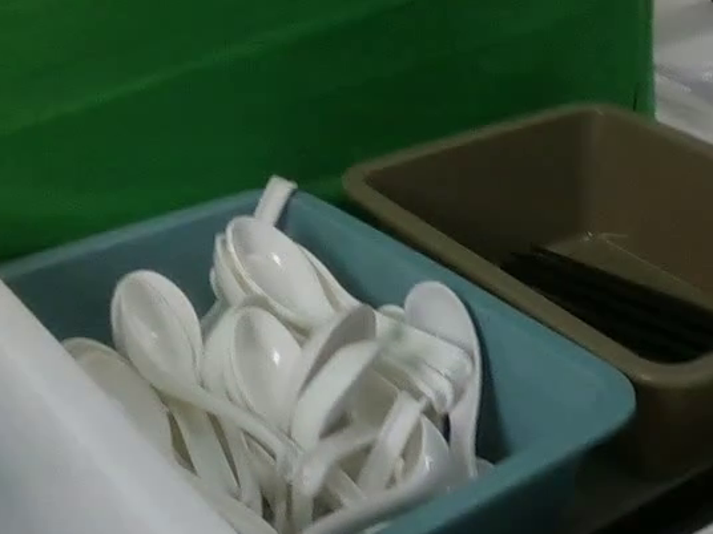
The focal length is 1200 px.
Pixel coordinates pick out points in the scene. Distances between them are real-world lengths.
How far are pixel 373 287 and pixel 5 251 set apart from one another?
19.3 centimetres

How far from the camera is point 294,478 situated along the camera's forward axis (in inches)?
20.23

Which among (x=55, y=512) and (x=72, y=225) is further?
(x=72, y=225)

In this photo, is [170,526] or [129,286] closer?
[170,526]

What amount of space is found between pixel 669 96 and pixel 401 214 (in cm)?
53.0

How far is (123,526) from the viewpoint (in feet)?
1.34

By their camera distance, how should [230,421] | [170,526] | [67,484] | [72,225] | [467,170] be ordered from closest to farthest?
[170,526] → [67,484] → [230,421] → [72,225] → [467,170]

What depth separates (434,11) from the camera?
77.3 centimetres

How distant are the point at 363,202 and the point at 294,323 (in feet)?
0.37

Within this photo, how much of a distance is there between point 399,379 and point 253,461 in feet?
0.30

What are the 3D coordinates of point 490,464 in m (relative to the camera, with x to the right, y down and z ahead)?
(0.067, 0.100, 0.597)

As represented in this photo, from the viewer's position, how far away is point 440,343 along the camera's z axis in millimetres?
609

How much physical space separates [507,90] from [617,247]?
136mm

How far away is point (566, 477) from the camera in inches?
20.85

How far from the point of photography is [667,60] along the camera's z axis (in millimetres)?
1226

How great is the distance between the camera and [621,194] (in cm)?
84.1

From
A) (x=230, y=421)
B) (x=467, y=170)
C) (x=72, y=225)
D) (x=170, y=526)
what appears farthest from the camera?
(x=467, y=170)

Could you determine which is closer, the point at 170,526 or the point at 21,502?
the point at 170,526

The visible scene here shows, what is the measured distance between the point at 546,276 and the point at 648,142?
117 mm

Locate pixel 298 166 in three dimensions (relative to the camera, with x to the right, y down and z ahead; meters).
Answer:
(-0.035, -0.062, 0.754)

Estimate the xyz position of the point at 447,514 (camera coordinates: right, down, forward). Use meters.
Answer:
(0.036, 0.098, 0.470)

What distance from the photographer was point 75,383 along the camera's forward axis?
460 mm

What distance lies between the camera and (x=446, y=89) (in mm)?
803
